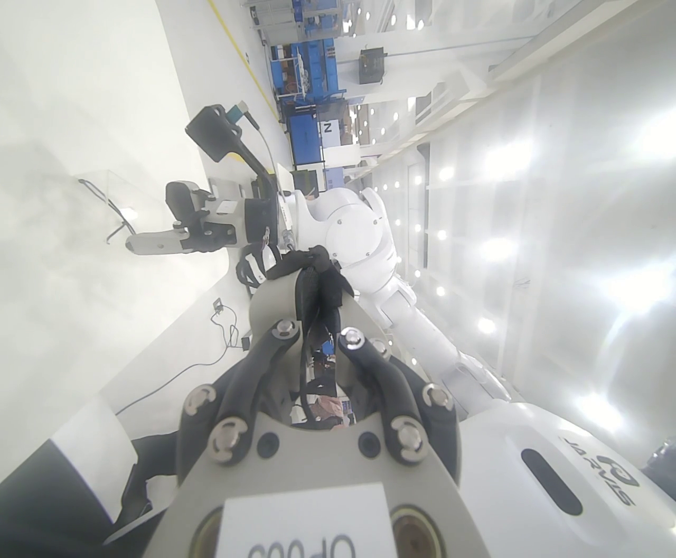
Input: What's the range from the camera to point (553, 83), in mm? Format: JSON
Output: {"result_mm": 3630}
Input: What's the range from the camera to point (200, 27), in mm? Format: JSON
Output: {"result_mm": 2208}
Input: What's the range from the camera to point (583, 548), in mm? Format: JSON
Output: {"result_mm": 239}
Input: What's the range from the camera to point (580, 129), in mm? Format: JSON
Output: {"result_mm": 3409}
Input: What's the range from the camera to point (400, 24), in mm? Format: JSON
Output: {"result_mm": 4614}
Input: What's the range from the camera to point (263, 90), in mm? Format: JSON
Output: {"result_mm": 4077}
